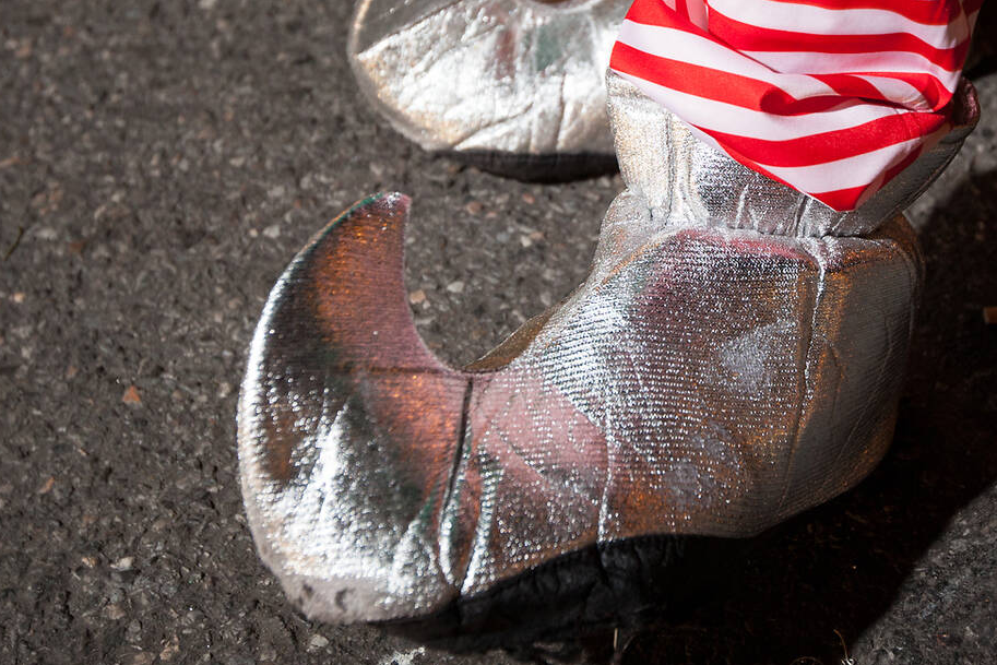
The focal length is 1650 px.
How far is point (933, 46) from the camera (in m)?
0.69
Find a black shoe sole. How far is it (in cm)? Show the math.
Position in the image: (574, 595)
Endpoints: (378, 625), (746, 545)
Apparent span = sqrt((746 - 378)^2 + (625 - 545)^2) = 377 px
Real span ≈ 14.9 cm
Depth = focal length * real span / apparent span = 1650 * 14.9 / 377 = 65.2 cm
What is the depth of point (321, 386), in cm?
65.7
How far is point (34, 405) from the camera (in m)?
0.88
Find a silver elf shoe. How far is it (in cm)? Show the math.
Position in the image: (583, 392)
Endpoints: (249, 511), (916, 272)
Apparent span = sqrt((916 - 249)^2 + (511 - 272)^2) = 709 px
Real span ≈ 29.0 cm
Depth = focal length * real span / apparent span = 1650 * 29.0 / 709 = 67.5 cm
